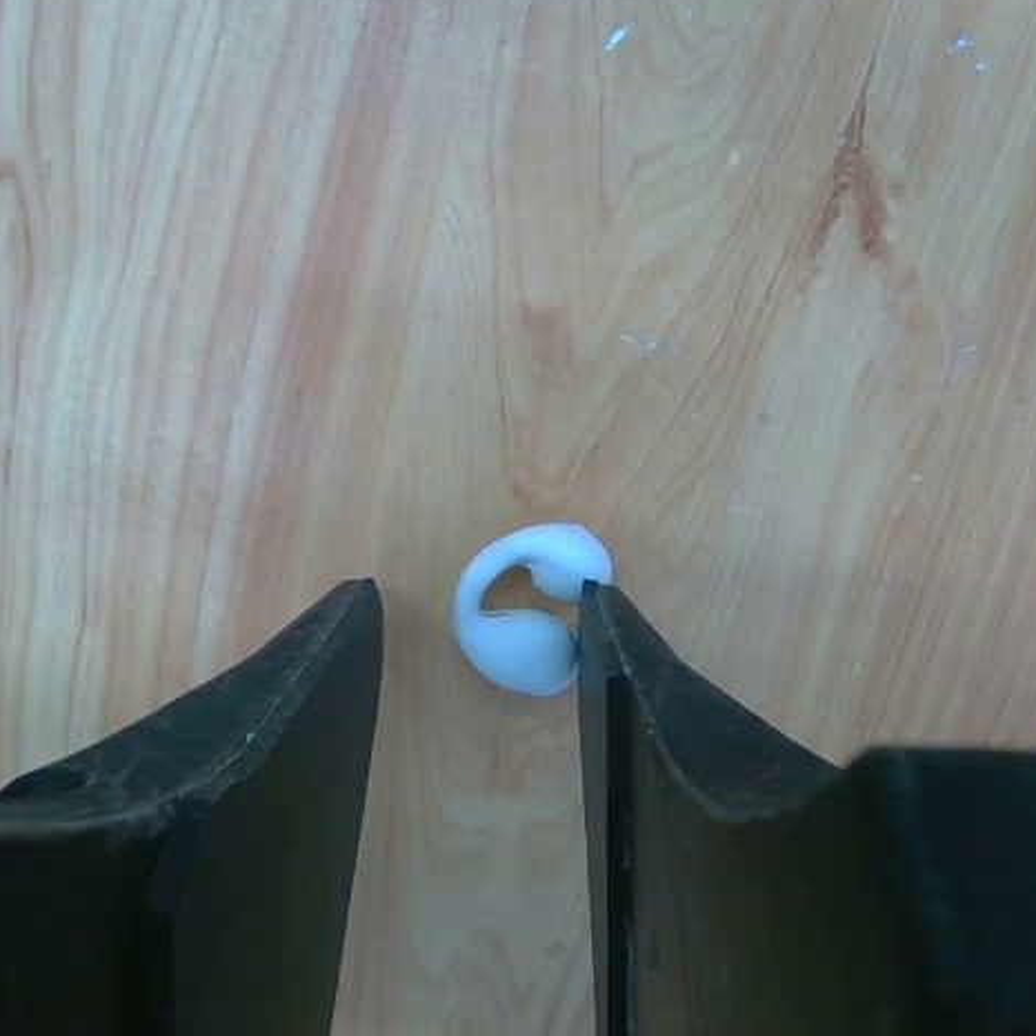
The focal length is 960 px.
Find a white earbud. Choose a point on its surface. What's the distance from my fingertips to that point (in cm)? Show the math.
Where the fingertips would meet: pixel (465, 612), depth ≈ 14.9 cm
White earbud: pixel (516, 641), depth ≈ 15.8 cm
Ahead = object depth - fingertip depth = 15.8 - 14.9 = 0.9 cm
Right of the fingertips ≈ 0.8 cm
Down from the fingertips ≈ 0.6 cm
Distance = √(ahead² + right² + down²) = √(0.9² + 0.8² + 0.6²) = 1.3 cm
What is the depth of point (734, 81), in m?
0.14
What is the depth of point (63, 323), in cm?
14.9
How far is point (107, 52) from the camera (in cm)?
14.2
